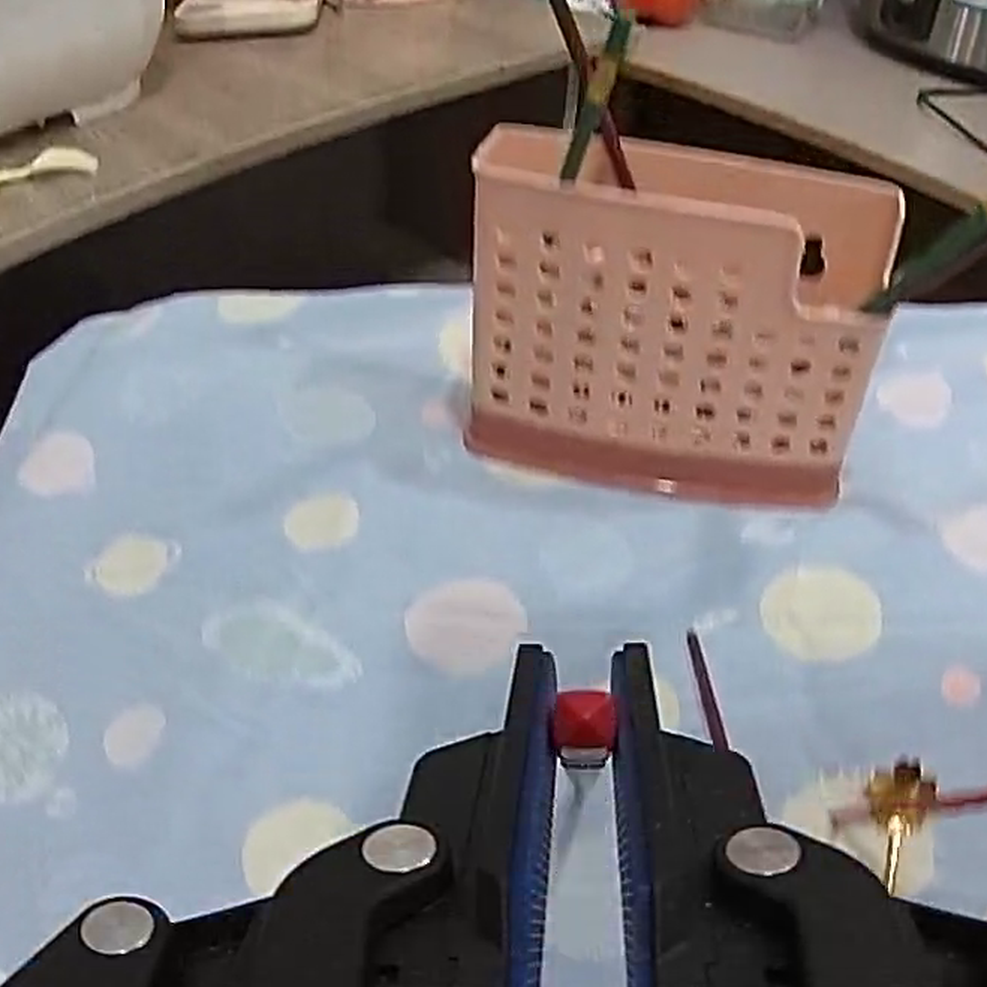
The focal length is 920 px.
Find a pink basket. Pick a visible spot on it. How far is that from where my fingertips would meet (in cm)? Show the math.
Where the fingertips would meet: pixel (580, 670), depth: about 13.1 cm
Pink basket: pixel (652, 340), depth: about 39.5 cm
Forward = object depth - fingertip depth = 39.5 - 13.1 = 26.4 cm
Right of the fingertips: about 3.0 cm
Down from the fingertips: about -7.3 cm
Distance = sqrt(forward^2 + right^2 + down^2) = sqrt(26.4^2 + 3.0^2 + (-7.3)^2) = 27.6 cm
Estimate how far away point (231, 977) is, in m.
0.061
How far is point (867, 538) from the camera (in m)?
0.421
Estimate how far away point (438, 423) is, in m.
0.458
